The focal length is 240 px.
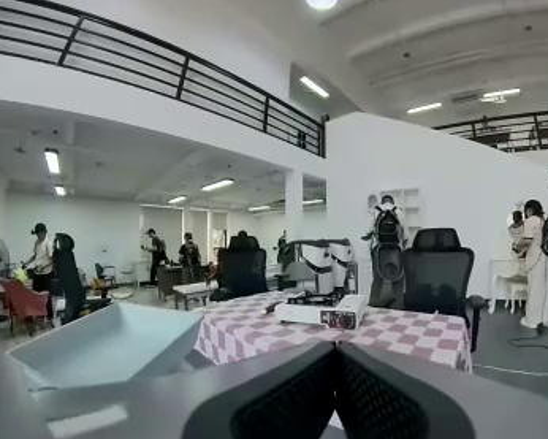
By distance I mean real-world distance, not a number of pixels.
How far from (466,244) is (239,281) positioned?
3.292 meters

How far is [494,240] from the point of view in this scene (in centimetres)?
254.8

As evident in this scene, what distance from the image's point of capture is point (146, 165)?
4.858m

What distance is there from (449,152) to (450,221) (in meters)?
1.162

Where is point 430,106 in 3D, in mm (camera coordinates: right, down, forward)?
(5124, -4026, 6641)

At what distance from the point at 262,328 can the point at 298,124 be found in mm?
5074

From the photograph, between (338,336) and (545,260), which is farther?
(545,260)

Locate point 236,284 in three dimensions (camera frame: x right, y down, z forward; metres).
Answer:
(-0.417, 0.696, 2.602)

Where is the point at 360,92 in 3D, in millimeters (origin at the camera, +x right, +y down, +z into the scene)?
(2517, -4038, 6688)

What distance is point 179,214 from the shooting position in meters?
7.758

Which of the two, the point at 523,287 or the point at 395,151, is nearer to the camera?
the point at 523,287

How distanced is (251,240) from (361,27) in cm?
620.4

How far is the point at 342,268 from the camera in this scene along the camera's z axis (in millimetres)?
3940

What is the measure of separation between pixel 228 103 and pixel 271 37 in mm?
2161

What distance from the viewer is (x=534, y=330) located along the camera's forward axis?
4.853ft

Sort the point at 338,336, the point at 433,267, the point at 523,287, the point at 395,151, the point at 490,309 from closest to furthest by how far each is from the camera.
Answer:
the point at 338,336 < the point at 433,267 < the point at 523,287 < the point at 490,309 < the point at 395,151

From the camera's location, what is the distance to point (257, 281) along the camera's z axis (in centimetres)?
266.5

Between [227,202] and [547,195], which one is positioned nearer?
[547,195]

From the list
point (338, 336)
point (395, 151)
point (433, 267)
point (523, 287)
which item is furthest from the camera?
point (395, 151)

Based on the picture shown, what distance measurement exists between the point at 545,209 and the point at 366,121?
11.764 feet

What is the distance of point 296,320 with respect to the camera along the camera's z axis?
931mm

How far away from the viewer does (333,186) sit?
188.00 inches

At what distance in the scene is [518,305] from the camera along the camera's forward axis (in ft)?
7.091
